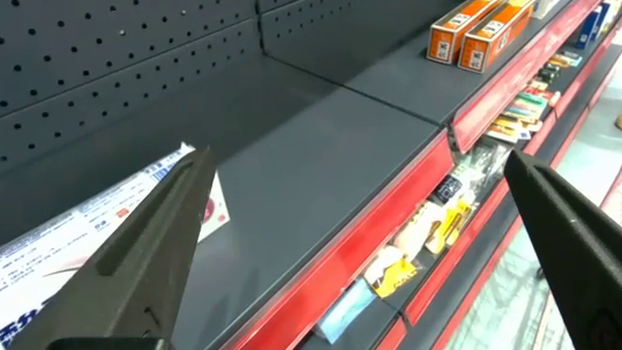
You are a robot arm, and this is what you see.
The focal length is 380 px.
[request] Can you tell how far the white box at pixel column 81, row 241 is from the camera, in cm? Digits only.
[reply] 25.4
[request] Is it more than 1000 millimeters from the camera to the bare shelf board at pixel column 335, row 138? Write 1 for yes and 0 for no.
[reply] 0
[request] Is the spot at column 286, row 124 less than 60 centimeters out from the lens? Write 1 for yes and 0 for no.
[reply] 1
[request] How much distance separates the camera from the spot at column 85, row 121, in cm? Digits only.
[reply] 43.9
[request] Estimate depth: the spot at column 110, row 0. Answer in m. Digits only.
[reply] 0.416
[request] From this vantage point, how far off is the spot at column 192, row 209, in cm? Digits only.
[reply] 11.3
